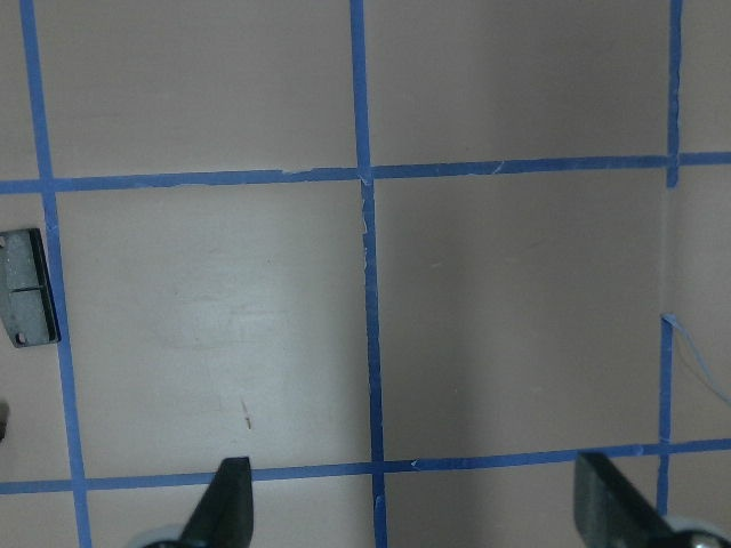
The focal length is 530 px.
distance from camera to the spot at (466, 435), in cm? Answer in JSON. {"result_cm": 43.7}
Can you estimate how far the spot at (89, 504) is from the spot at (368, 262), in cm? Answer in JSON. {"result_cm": 30.0}
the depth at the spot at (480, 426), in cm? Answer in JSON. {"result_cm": 43.6}
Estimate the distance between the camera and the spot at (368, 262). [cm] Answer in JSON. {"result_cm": 41.6}
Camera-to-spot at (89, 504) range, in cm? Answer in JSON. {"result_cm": 42.9}
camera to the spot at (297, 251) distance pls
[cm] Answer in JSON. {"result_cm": 41.3}
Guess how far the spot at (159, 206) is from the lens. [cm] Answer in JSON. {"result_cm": 40.4}
